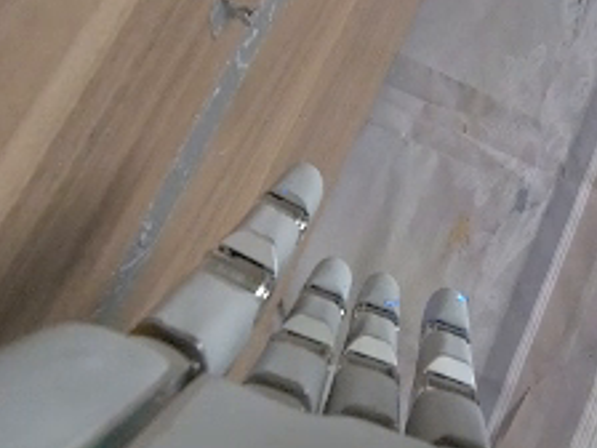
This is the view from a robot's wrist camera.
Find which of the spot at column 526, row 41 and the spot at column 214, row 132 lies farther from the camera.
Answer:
spot at column 526, row 41
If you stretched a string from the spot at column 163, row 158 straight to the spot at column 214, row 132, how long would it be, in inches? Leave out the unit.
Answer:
1.4
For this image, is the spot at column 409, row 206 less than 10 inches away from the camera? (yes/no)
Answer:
no
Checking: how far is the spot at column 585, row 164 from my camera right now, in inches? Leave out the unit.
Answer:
19.4
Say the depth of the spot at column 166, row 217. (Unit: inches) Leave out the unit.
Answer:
9.8
